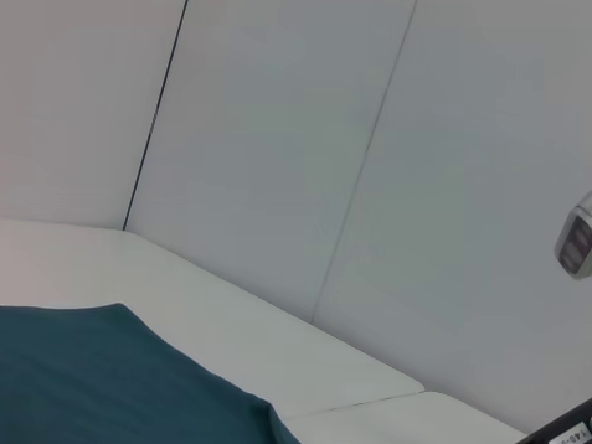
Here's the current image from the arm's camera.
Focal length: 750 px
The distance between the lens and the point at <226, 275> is 1.09 m.
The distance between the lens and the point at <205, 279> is 1.06 m.
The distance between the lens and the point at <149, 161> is 1.19 m.
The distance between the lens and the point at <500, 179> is 0.87 m.
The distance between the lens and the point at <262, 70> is 1.08 m.
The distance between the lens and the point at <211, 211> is 1.11 m.
